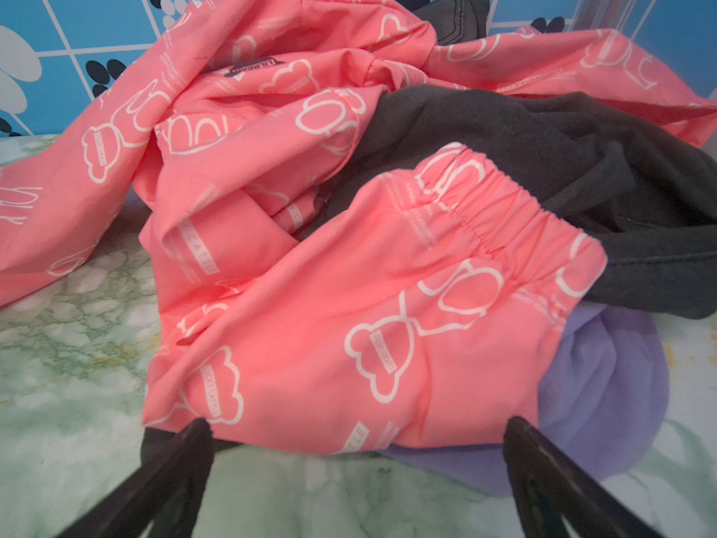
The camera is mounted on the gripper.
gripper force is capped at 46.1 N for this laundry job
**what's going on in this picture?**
a gripper is facing a heap of crumpled clothes in pink, black and purple, lying on a green and white marbled surface.

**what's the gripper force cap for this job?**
it's capped at 46.1 N.

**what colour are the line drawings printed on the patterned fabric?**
they're white.

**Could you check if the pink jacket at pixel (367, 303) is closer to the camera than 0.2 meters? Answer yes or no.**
yes

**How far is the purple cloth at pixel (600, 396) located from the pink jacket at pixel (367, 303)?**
0.111 meters

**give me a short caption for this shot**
a pile of rumpled clothes in front of a robot gripper.

